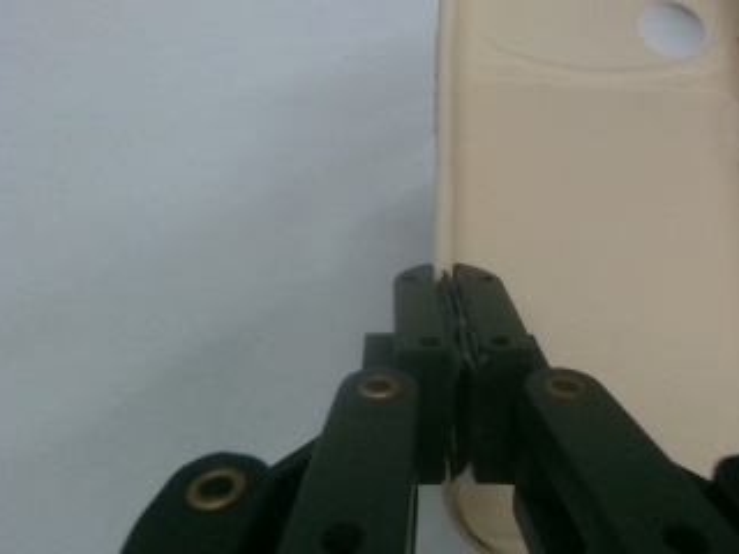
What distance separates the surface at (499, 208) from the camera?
10.2 cm
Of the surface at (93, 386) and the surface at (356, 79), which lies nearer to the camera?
the surface at (93, 386)
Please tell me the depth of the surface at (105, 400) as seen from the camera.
14.2 cm
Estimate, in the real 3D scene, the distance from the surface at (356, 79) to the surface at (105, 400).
16.9 cm
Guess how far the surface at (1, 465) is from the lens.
13.1 cm
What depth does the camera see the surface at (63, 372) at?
14.6 cm
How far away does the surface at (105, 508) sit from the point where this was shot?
12.7 cm
